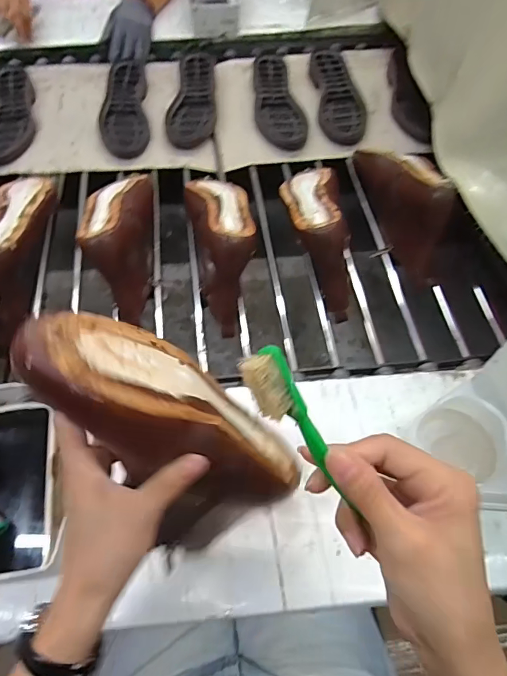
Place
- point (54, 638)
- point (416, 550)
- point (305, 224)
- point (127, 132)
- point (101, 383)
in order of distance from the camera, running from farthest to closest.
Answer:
point (127, 132) > point (305, 224) > point (54, 638) > point (101, 383) > point (416, 550)

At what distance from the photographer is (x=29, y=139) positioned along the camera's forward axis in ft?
2.773

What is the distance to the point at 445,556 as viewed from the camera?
0.218 metres

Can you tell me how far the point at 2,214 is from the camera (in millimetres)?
640

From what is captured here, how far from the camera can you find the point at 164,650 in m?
0.468

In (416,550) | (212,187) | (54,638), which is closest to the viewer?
(416,550)

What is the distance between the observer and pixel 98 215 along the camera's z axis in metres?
0.626

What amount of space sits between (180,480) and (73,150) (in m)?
0.748

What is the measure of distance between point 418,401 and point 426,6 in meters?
0.730

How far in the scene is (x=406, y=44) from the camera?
87.1 centimetres

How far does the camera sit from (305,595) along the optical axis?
0.429m

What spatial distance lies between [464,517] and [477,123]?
57.4cm

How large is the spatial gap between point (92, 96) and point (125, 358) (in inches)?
34.55

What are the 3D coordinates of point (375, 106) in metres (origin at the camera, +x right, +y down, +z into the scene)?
(0.242, -0.458, 0.890)

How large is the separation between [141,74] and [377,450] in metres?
0.941

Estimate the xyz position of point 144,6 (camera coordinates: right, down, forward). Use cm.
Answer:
(-23.3, -70.8, 96.1)

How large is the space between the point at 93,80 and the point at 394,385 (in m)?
0.909

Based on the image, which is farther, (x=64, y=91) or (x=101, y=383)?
(x=64, y=91)

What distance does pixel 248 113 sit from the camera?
0.878 metres

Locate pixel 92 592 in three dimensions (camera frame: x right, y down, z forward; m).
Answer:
(-0.101, 0.160, 0.283)

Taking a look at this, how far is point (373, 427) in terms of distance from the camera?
20.40 inches

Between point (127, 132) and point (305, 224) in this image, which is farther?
point (127, 132)
